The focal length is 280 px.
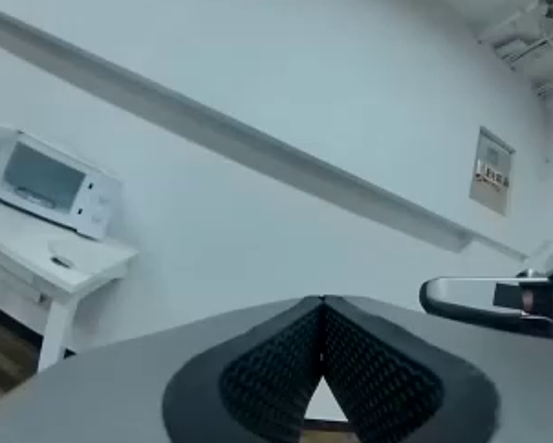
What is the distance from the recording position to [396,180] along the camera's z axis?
143.0 centimetres

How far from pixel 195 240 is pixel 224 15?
1.17 metres

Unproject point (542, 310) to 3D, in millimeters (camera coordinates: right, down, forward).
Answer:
(203, 83, 160)

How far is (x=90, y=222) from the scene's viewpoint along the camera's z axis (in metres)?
0.98

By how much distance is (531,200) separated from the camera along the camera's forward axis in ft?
5.67

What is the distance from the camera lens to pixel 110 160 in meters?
1.28

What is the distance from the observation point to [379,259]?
1.57 m

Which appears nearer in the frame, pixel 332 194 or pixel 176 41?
pixel 176 41

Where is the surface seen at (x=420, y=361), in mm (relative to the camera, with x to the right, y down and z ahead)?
(36, 38, 65)

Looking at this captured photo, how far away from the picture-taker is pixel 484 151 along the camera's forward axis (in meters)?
1.60

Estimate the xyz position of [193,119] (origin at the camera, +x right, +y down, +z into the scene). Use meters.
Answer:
(-0.439, -0.506, 1.342)

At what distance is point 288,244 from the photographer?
1463mm

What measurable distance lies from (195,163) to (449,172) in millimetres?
1513

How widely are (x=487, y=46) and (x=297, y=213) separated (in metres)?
2.16

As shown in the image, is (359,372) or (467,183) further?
(467,183)

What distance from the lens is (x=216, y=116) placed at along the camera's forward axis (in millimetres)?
1298

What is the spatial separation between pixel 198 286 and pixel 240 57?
115.3cm

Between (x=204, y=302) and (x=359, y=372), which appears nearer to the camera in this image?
(x=359, y=372)

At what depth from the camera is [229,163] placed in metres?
1.39

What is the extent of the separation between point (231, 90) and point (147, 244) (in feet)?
2.77

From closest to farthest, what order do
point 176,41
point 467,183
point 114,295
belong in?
1. point 176,41
2. point 114,295
3. point 467,183

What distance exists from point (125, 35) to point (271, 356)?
61.80 inches

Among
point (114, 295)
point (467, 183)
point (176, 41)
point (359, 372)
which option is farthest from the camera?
point (467, 183)
